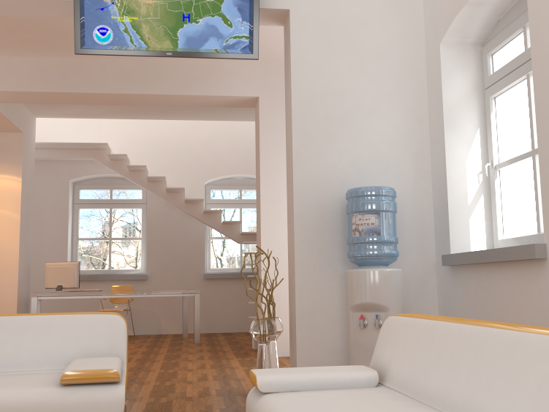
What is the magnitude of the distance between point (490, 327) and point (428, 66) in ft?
11.6

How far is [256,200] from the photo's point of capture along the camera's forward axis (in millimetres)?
7856

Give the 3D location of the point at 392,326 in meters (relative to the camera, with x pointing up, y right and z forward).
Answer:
(-0.55, 0.54, 2.96)

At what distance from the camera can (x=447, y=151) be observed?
4.88 m

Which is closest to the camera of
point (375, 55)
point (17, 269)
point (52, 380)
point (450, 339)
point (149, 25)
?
point (450, 339)

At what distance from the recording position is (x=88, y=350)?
3.58 m

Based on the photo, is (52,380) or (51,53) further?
(51,53)

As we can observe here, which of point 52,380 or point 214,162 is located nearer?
point 52,380

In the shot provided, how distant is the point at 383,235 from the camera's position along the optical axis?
15.1ft

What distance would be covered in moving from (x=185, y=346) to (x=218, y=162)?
3.81 meters

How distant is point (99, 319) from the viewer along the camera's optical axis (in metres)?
3.66

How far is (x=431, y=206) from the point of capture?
514 cm

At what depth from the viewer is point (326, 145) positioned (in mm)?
5087

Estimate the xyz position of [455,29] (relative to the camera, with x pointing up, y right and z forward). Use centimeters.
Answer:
(132, 135, 482)

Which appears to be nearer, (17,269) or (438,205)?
(438,205)

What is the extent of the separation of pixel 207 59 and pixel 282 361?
349 centimetres

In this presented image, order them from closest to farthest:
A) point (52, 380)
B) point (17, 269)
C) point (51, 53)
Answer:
1. point (52, 380)
2. point (51, 53)
3. point (17, 269)

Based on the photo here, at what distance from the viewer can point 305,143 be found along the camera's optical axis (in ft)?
16.6

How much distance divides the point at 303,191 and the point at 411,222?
0.89 metres

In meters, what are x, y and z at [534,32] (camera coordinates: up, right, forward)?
(0.97, 1.45, 3.59)

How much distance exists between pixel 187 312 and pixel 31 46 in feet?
15.7

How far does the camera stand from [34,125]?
9.86 m

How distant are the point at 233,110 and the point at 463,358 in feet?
25.7
